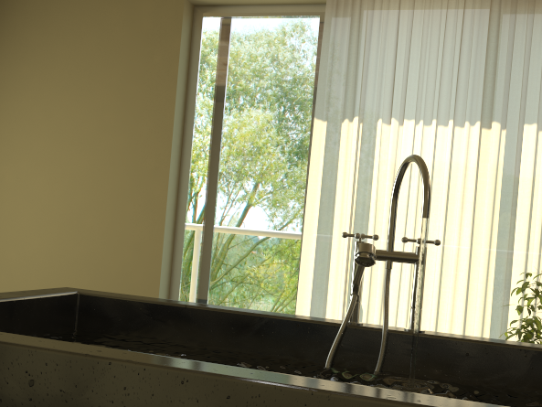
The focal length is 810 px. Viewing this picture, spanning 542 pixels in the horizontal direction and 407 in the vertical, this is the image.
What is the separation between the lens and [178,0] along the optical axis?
4794 millimetres

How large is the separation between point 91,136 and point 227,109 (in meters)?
0.85

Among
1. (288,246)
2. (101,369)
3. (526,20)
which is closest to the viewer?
(101,369)

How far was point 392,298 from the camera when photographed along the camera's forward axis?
435 cm

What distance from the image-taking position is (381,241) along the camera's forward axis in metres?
4.38

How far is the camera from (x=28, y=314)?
7.08ft

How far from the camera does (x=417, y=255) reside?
7.20 ft

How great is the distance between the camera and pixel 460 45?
14.2ft

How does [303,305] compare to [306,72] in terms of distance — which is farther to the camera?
[306,72]

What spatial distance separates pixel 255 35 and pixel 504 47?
1.41 m

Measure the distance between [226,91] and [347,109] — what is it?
812 mm

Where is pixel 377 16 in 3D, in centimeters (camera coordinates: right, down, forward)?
(57, -100, 444)

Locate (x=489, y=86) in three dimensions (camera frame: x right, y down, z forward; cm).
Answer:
(111, -60, 426)

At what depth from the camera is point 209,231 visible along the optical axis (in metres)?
4.84

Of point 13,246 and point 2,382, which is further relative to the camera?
point 13,246

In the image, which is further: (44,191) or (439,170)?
(44,191)

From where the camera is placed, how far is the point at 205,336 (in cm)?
230

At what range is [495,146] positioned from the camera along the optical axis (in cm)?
425

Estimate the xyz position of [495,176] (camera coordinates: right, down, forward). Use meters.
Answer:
(1.14, -0.13, 4.24)

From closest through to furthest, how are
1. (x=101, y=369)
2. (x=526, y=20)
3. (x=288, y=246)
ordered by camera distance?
(x=101, y=369)
(x=526, y=20)
(x=288, y=246)

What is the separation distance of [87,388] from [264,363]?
831mm

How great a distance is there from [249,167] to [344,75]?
784 millimetres

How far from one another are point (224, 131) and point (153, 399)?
363 cm
